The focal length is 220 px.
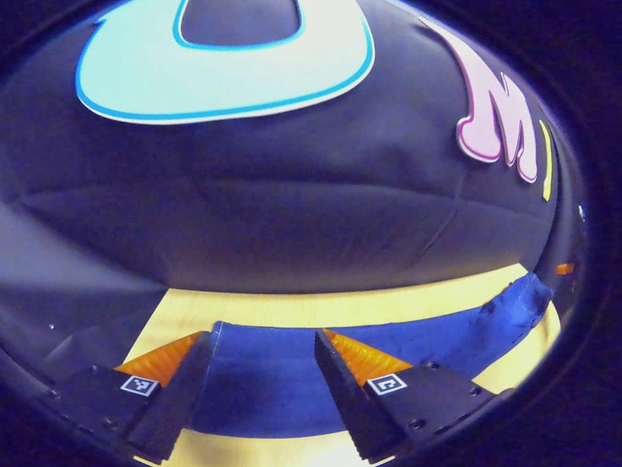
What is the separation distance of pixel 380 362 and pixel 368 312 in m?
0.30

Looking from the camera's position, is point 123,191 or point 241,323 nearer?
point 123,191

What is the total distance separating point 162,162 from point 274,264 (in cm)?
21.4

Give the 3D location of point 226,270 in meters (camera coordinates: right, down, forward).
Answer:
(-0.128, 0.065, 0.310)

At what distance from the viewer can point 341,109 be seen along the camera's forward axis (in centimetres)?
15.9

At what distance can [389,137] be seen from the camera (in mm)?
181

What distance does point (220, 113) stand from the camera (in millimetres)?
139

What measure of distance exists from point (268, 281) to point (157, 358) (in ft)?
0.87

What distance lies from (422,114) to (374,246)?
8.01 inches

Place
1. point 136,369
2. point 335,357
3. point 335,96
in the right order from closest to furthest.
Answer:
point 136,369 < point 335,357 < point 335,96

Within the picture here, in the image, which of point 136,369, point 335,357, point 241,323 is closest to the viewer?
point 136,369

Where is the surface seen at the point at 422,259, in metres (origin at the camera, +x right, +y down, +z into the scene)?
(0.201, 0.050, 0.347)

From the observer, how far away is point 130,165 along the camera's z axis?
0.499 feet

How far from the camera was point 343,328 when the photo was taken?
0.32 meters

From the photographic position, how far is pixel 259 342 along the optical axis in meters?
0.28

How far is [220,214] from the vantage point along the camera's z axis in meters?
0.22

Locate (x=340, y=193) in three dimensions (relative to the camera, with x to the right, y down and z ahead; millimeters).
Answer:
(32, -46, 220)

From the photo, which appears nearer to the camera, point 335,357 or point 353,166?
point 335,357

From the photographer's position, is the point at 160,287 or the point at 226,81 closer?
the point at 226,81

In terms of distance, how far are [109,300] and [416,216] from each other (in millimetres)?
543

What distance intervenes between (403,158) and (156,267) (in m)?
0.40

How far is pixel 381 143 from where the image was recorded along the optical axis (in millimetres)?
184

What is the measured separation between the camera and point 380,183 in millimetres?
215
